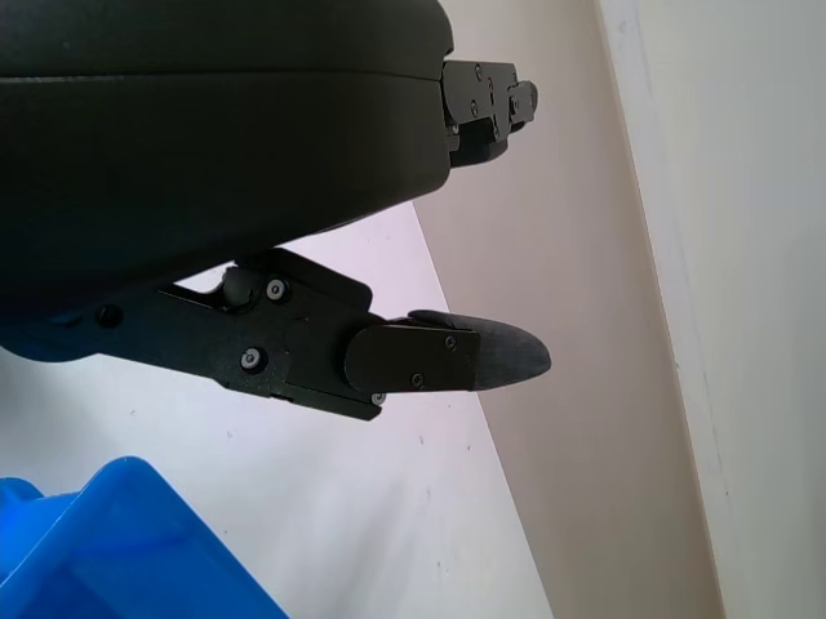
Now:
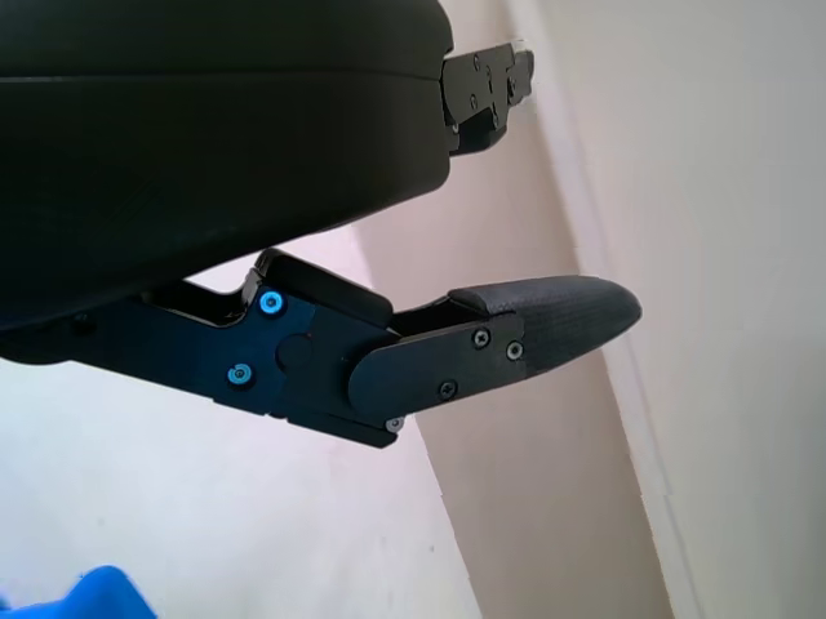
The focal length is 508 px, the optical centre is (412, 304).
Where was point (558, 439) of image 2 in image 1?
[592, 323]
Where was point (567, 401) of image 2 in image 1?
[603, 284]
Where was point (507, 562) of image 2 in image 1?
[539, 444]
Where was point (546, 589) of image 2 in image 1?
[577, 468]
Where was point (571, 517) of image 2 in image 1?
[603, 400]
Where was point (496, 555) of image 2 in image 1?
[528, 437]
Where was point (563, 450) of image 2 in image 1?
[597, 334]
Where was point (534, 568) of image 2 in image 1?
[566, 448]
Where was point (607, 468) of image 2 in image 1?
[643, 351]
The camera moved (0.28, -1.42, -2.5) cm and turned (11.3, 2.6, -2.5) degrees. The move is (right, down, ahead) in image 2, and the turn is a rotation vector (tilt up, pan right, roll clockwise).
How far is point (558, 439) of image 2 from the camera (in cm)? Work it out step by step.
Match in image 1: (592, 323)
Lens distortion: small
Without the rotation = (592, 323) rotated by (-11.3, -2.6, 2.5) degrees = (568, 432)
Shift in x = 568 − 558 = 10 px
Pixels from centre = 568 − 412 = 156 px
Depth = (focal length × move right − pixels from centre × move ahead) / shift = (508 × 0.28 − 156 × (-2.5)) / 10 = (142.24 − (-390)) / 10 = 532.24 / 10 = 53.2 cm
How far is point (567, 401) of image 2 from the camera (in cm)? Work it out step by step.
Match in image 1: (603, 284)
Lens distortion: small
Without the rotation = (603, 284) rotated by (-11.3, -2.6, 2.5) degrees = (578, 392)
Shift in x = 578 − 567 = 11 px
Pixels from centre = 578 − 412 = 166 px
Depth = (focal length × move right − pixels from centre × move ahead) / shift = (508 × 0.28 − 166 × (-2.5)) / 11 = (142.24 − (-415)) / 11 = 557.24 / 11 = 50.7 cm
